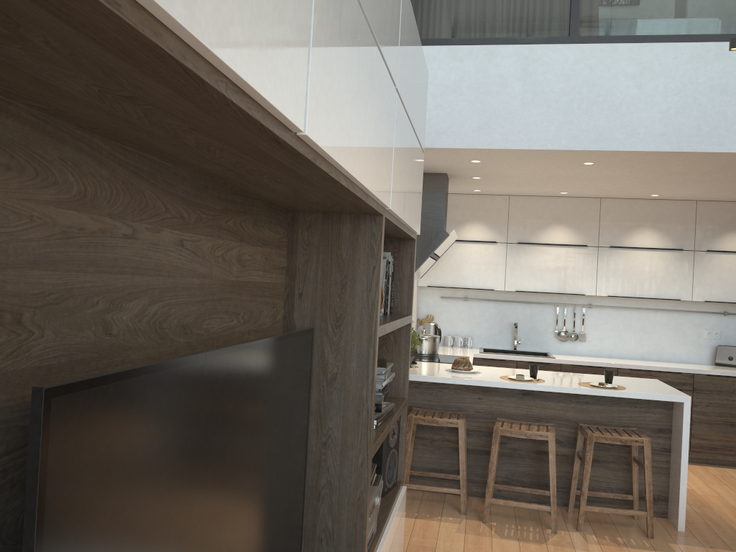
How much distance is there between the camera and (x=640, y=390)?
13.7 feet

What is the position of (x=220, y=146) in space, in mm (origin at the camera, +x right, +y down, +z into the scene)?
(-253, -222, 1090)

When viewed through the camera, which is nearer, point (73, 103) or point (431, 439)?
point (73, 103)

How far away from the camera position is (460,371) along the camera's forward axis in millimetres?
4558

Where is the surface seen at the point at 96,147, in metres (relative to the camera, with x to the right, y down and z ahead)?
(-0.45, -0.21, 1.05)

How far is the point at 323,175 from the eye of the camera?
134 cm

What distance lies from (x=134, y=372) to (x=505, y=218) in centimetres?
565

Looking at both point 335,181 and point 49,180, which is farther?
point 335,181

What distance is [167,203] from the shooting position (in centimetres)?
129

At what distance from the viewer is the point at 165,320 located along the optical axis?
1.31 m

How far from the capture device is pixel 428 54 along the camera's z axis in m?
4.36

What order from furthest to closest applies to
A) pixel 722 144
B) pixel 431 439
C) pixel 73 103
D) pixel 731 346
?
1. pixel 731 346
2. pixel 431 439
3. pixel 722 144
4. pixel 73 103

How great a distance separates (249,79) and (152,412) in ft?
1.76

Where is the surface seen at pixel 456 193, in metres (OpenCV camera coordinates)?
(0.89, -0.82, 6.38)

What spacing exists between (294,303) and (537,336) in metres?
4.88

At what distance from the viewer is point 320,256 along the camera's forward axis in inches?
81.5

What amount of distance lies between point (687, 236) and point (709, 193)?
1.76 feet

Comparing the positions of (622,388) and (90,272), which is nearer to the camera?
(90,272)

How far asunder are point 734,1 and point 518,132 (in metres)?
1.57

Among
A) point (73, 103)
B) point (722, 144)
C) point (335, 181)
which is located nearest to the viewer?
point (73, 103)

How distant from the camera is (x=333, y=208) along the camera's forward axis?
6.34ft

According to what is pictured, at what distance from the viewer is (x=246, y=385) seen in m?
1.41

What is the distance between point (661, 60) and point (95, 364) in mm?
4122
